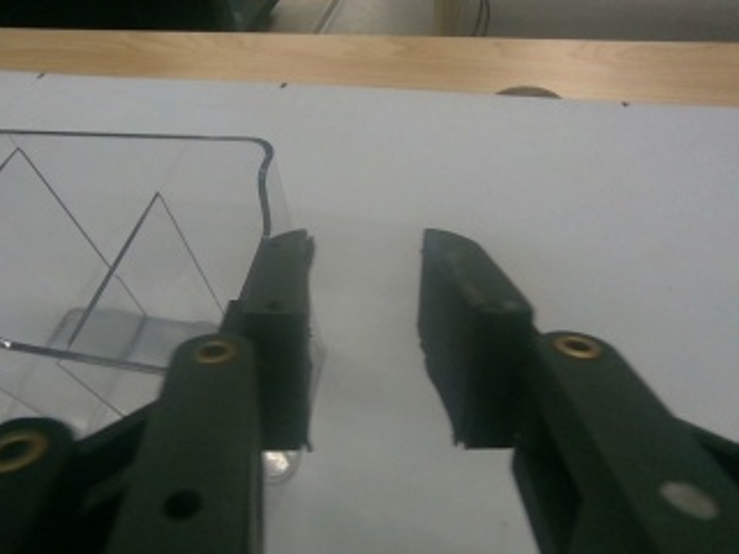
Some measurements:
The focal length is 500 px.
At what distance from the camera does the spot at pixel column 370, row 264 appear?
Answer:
It's about 23.1 cm away.
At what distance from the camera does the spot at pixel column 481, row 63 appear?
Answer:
It's about 36.1 cm away.
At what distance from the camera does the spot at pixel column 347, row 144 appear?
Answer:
It's about 28.5 cm away.
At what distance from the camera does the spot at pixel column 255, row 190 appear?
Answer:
It's about 13.5 cm away.
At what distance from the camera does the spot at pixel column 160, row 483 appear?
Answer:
It's about 5.2 cm away.
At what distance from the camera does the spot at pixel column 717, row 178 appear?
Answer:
It's about 25.1 cm away.
